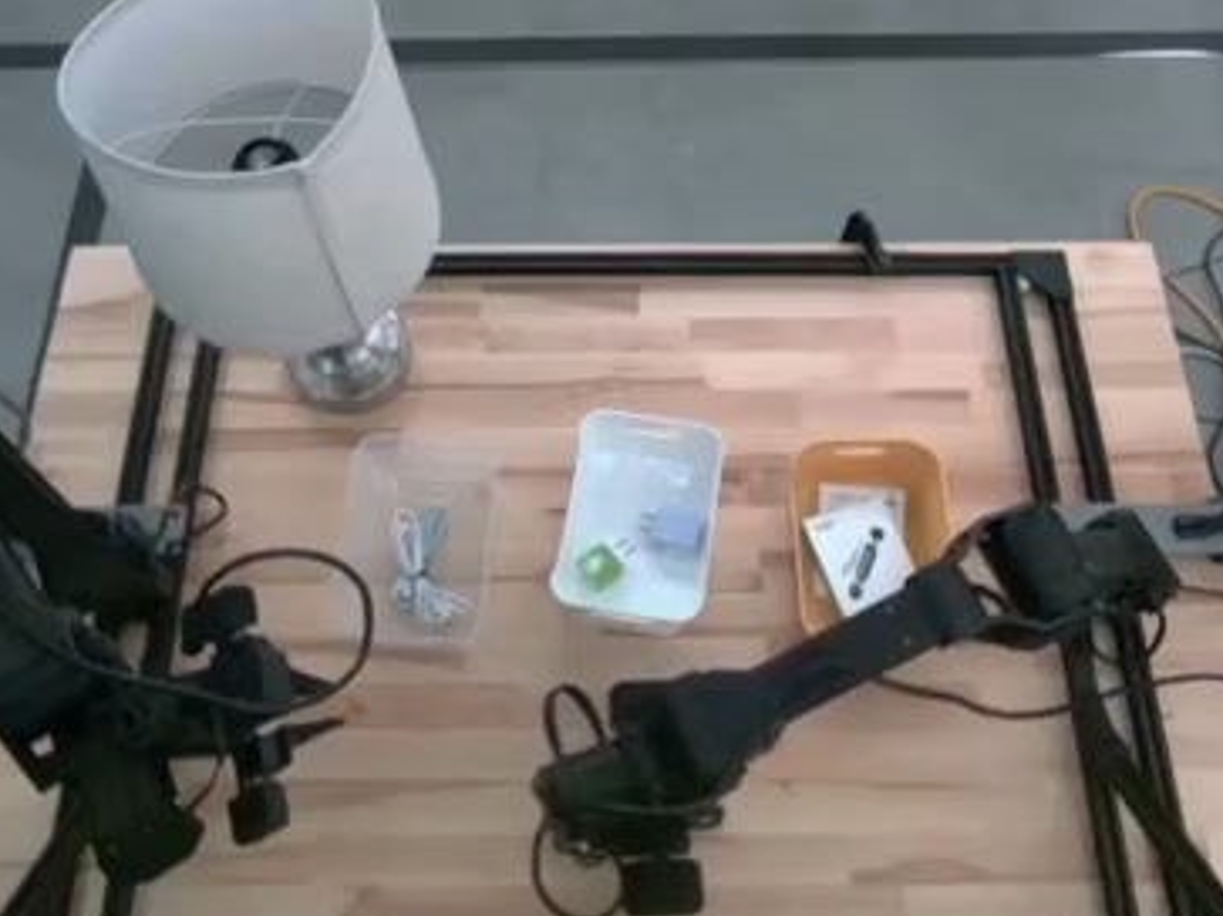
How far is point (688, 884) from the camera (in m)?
0.819
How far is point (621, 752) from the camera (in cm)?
75.7
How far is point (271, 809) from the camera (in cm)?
73.7
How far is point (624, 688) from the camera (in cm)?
90.5
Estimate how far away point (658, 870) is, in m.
0.822
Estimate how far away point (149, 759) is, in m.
0.685
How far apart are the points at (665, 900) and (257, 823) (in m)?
0.307
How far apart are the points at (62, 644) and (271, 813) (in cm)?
18.9
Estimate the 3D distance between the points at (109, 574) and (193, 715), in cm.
21.9
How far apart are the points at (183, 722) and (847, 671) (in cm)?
44.6
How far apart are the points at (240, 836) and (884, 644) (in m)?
0.458
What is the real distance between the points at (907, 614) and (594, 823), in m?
0.260
